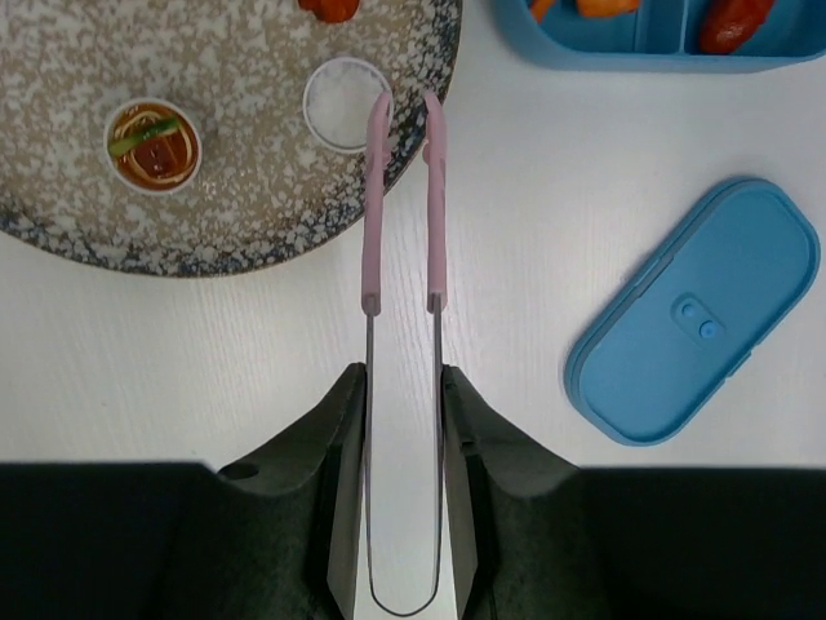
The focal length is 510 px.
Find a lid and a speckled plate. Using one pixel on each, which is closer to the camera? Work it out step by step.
Lid: at (738, 261), depth ≈ 31.7 cm
Speckled plate: at (271, 194), depth ≈ 26.1 cm
Depths: 26.1 < 31.7
Closer to the camera: speckled plate
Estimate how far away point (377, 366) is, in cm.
30.3
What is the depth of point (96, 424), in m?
0.284
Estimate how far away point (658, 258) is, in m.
0.308
